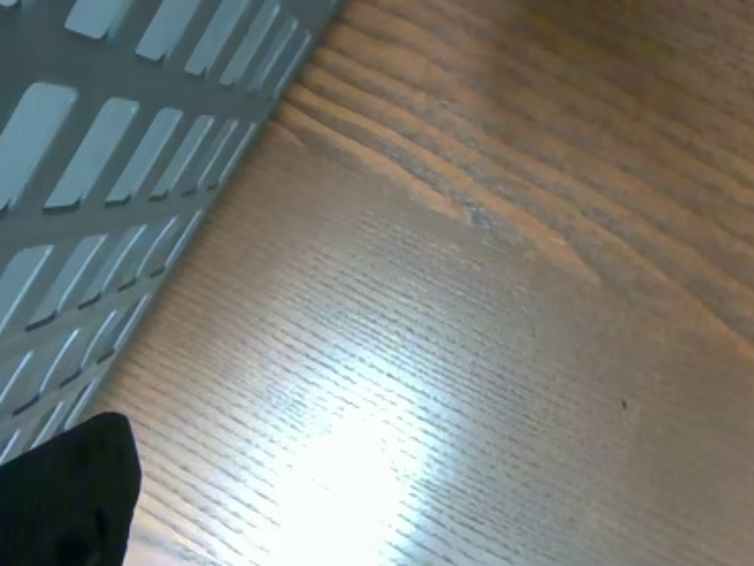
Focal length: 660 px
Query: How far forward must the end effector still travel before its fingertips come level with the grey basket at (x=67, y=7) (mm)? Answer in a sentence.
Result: Measured along the approach axis, the fingertips are short of the grey basket at (x=67, y=7) by 50 mm.
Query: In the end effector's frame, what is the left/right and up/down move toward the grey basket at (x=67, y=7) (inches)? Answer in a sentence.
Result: Aligning the claw with the grey basket at (x=67, y=7) in the tool frame takes 2.6 in left and 2.2 in up.
